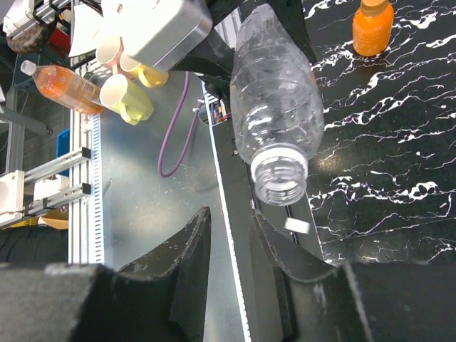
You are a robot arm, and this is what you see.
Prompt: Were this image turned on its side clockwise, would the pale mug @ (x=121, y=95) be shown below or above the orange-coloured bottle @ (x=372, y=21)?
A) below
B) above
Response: B)

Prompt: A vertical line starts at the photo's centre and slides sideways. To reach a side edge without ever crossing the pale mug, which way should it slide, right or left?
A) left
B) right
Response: B)

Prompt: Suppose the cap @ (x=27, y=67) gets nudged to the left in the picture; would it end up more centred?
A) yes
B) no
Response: B)

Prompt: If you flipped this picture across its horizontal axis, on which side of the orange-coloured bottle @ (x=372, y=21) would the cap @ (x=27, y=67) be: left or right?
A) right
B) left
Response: B)

